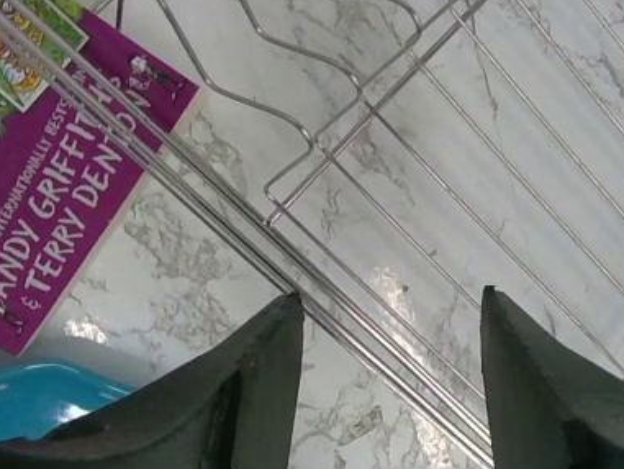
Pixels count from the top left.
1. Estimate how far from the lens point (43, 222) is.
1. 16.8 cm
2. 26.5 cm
2. 26.5 cm
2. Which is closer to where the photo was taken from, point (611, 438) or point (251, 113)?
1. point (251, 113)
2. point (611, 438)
2. point (611, 438)
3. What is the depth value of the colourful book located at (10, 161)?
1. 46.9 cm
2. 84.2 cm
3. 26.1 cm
3. 26.1 cm
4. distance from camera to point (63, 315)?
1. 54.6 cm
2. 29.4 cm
2. 29.4 cm
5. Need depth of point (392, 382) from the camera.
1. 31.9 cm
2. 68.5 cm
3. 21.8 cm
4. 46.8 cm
1. 31.9 cm
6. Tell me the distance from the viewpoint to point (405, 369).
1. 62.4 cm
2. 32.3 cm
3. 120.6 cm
2. 32.3 cm
